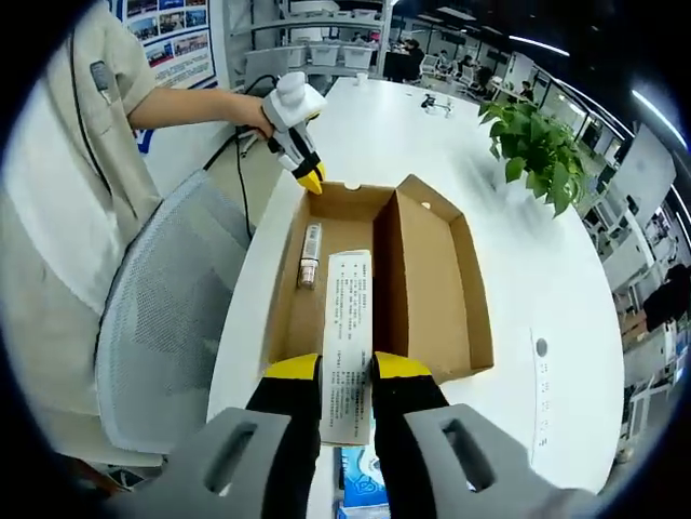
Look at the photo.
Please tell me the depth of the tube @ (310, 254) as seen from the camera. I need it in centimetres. 36.0 centimetres
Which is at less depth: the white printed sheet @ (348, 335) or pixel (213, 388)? the white printed sheet @ (348, 335)
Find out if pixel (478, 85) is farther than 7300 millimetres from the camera no
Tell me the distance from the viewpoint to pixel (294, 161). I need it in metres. 0.320 metres
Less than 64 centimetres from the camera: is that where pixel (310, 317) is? yes
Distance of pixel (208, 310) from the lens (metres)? 0.339 metres
